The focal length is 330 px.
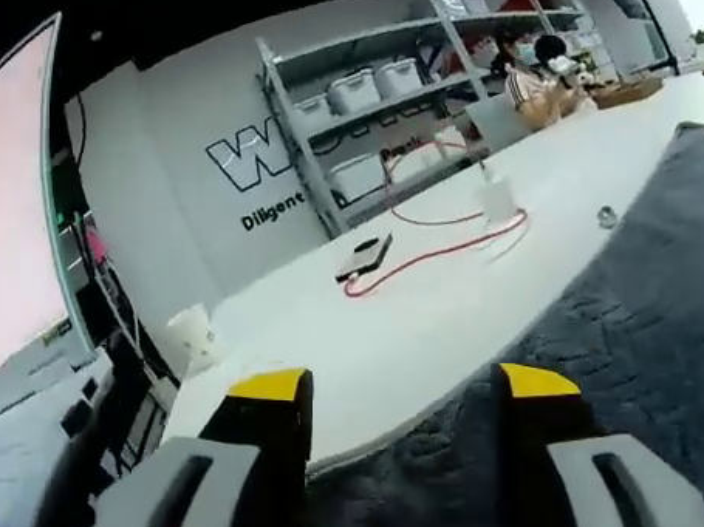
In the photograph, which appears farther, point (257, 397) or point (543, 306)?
point (543, 306)

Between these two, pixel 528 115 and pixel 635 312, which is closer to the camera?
pixel 635 312

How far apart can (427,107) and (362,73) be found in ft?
3.565

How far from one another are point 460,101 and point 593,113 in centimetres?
212.9

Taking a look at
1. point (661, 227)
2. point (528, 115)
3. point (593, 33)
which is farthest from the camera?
point (593, 33)

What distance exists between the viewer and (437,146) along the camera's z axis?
2.469 meters

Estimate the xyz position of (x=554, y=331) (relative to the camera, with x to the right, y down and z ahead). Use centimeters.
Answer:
(13.0, 4.9, 18.2)

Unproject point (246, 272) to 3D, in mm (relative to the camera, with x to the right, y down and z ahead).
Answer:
(-830, 85, 2491)

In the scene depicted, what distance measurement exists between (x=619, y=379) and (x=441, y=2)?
301.2 centimetres

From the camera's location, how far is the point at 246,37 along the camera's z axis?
2.223 meters

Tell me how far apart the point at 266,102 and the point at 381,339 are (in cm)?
257.3

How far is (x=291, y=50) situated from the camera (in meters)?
2.347

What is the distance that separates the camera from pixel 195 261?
2221mm

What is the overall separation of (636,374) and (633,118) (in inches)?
35.16

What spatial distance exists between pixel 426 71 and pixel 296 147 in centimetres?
148.3

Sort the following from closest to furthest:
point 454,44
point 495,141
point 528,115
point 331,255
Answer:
point 331,255
point 528,115
point 495,141
point 454,44

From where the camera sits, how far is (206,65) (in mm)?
2170

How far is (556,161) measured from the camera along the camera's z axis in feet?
1.885

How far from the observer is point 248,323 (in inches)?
22.60

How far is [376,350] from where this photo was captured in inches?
11.49

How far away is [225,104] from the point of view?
7.459 ft

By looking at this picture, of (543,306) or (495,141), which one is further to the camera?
(495,141)

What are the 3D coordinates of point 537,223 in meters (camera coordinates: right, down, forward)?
(0.229, -0.046, 0.358)
